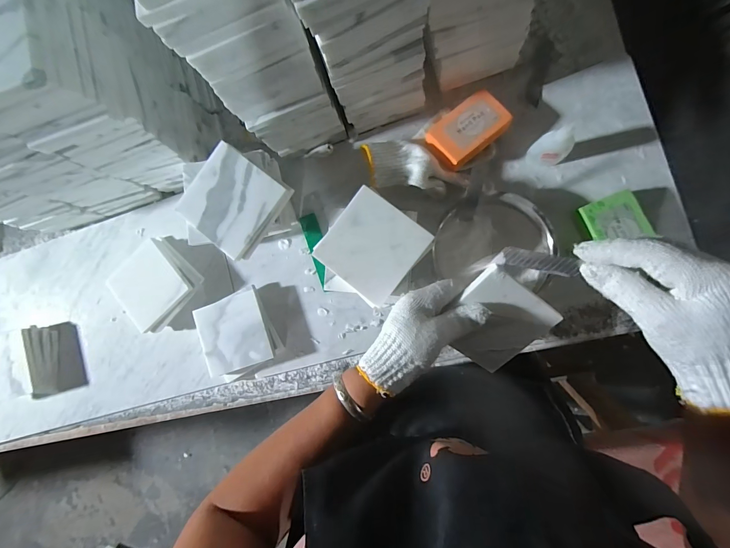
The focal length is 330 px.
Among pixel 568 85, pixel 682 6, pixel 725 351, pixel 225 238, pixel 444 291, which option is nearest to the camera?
pixel 725 351

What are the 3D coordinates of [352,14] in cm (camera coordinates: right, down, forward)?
(-1.0, -21.1, 27.1)

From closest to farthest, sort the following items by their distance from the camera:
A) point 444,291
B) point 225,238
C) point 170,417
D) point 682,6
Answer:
point 444,291 → point 225,238 → point 170,417 → point 682,6

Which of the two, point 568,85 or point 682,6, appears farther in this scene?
point 682,6

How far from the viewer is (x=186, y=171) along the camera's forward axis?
0.416m

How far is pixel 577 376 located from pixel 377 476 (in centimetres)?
96.1

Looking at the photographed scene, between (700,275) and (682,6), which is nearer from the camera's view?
(700,275)

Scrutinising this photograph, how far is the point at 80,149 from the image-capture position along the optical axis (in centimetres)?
37.2

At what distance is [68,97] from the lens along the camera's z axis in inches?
11.71

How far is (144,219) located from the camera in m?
0.541

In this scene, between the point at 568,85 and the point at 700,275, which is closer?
the point at 700,275

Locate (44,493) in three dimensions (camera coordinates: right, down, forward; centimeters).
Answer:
(-136.2, 93.0, 141.3)

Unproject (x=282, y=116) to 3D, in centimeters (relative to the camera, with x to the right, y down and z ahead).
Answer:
(-9.6, -18.4, 39.0)

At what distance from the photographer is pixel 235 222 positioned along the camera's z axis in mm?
383

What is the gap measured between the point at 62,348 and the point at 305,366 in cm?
42.7

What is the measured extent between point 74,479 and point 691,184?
278.1 centimetres

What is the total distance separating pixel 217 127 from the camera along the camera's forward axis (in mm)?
514

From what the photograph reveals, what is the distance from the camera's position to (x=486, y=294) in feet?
1.098

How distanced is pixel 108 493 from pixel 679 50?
8.925 ft

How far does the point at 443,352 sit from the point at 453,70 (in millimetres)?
373

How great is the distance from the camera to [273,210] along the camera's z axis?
1.253ft

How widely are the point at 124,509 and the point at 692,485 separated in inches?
74.10

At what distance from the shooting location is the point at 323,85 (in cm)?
35.5
